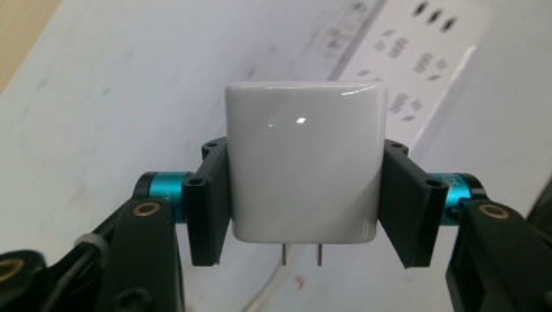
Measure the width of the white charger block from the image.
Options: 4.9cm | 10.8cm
4.9cm
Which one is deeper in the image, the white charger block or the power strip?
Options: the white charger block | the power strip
the power strip
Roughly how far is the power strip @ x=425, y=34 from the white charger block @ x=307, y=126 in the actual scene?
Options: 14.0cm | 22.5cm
22.5cm
